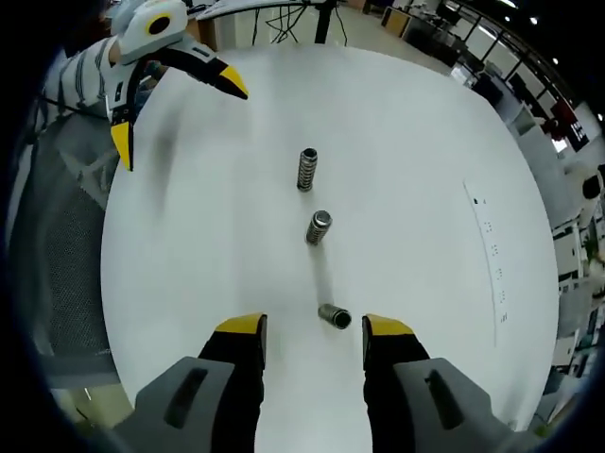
The surface at 233,92 to the surface at 351,388, how far? Roughly is fine.
Answer: 351 millimetres.
From this vantage point, how far off is the surface at 208,165? Roughly is fine.
Answer: 209 millimetres.
Which would the camera see as farther away: the surface at 187,352 or the surface at 381,180?
Answer: The surface at 381,180.
how far away is the surface at 351,388 from the camera in this shot
Roughly is fine.
Answer: 157 millimetres.
What is the depth separation between the surface at 466,317 and the surface at 198,107, the farther of the two? Roughly is fine.
Answer: 44 millimetres.
Camera-to-surface at 233,92 range? Roughly is fine.
Answer: 179 millimetres.
How far is the surface at 466,317 to the surface at 208,165? Roughly is fine.
Answer: 391 millimetres.
